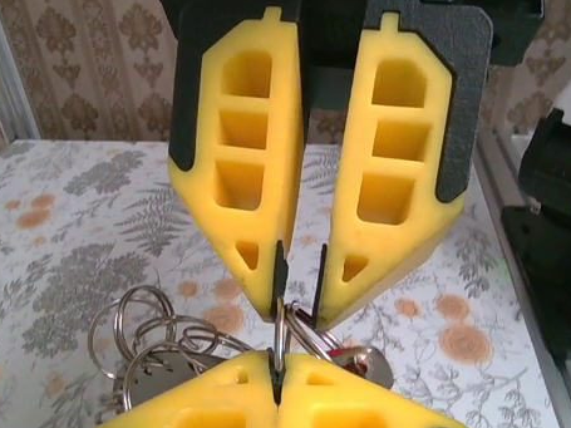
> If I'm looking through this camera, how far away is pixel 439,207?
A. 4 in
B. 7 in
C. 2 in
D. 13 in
A
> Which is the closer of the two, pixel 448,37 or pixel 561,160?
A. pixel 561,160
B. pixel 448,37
B
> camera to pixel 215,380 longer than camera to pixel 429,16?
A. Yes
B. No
B
